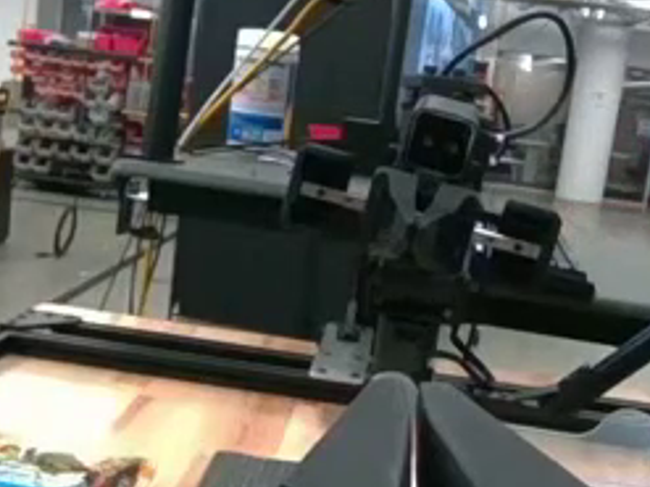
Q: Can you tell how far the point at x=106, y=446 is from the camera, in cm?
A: 48.2 centimetres
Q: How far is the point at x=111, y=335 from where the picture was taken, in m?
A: 0.640 metres
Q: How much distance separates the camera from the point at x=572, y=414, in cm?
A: 60.6 centimetres
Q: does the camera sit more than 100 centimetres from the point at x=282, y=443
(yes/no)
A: no
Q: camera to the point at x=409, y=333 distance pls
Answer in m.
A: 0.652 metres
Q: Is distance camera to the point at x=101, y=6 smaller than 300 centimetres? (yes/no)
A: no
